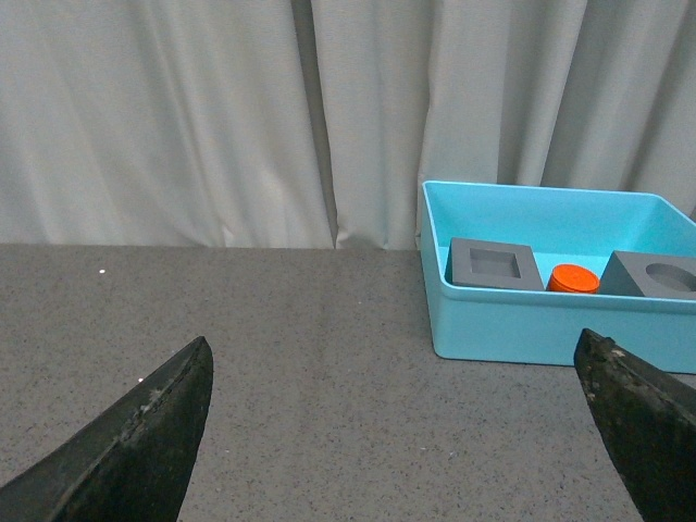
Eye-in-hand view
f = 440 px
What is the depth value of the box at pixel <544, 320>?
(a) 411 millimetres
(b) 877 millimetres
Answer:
a
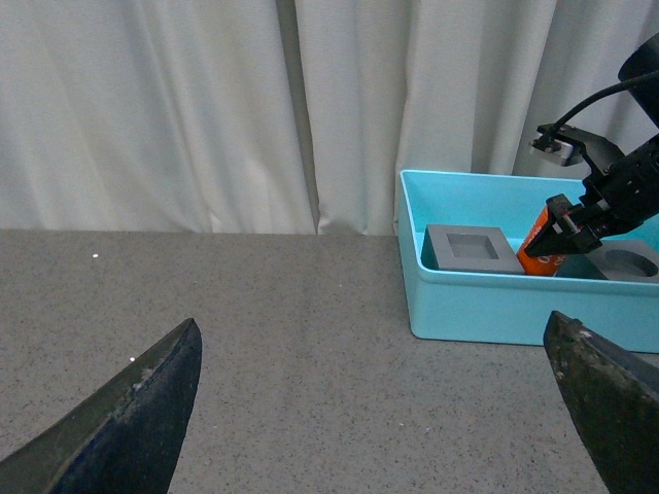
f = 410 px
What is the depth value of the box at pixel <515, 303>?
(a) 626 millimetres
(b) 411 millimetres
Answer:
b
